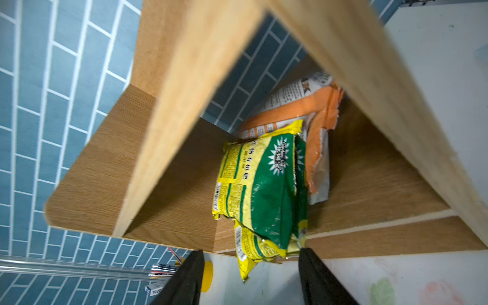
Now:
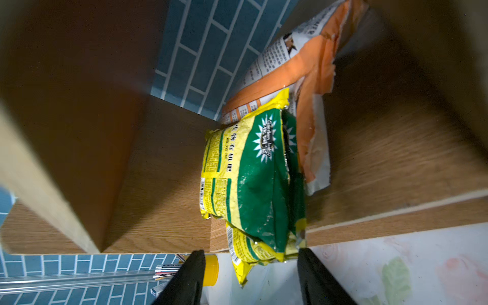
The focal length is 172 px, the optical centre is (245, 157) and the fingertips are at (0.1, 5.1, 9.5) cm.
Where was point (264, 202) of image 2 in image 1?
[273, 207]
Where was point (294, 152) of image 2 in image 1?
[302, 170]
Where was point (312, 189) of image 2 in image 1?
[314, 200]
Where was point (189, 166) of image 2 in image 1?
[203, 171]
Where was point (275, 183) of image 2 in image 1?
[284, 192]
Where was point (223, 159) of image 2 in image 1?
[240, 168]
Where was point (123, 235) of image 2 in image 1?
[141, 225]
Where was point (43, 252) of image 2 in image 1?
[75, 228]
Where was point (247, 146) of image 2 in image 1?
[263, 160]
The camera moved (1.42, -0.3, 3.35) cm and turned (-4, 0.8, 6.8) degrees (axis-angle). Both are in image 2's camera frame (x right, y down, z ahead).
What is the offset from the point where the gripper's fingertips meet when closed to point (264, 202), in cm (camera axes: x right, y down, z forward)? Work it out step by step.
Same point in image 1: (273, 207)
Lens distortion: small
With the camera's turn undone = (273, 207) rotated by (4, -0.8, -6.8) degrees = (275, 191)
Disparity in x = 275 - 264 = 11 px
Pixels from centre = 275 - 245 = 30 px
Depth = (focal length · move right - pixels from centre · move ahead) / disparity = (172 · 1.42 - 30 · 3.35) / 11 = (244.24 - 100.5) / 11 = 143.74 / 11 = 13.1 cm
Right of the camera ≈ 1.4 cm
Down from the camera ≈ 3.2 cm
Offset = (right, down, depth) - fingertips = (1.4, 3.2, 13.1) - (0.1, 5.1, 9.5) = (1.3, -1.9, 3.6) cm
Between the fingers? no
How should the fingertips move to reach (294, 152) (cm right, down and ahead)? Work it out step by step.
Same point in image 1: (302, 170)
Lens distortion: small
With the camera's turn undone = (302, 170) rotated by (4, -0.8, -6.8) degrees = (300, 151)
Disparity in x = 300 - 294 = 6 px, too small to triangulate
Estimated depth ≈ 12.5 cm
Right of the camera = (x - centre x) · depth / focal length = (294 - 245) · 12.5 / 172 = 3.6 cm
Down from the camera = (y - centre y) · depth / focal length = (152 - 157) · 12.5 / 172 = -0.4 cm
Offset = (right, down, depth) - fingertips = (3.6, -0.4, 12.5) - (0.1, 5.1, 9.5) = (3.5, -5.5, 3.0) cm
Between the fingers? no
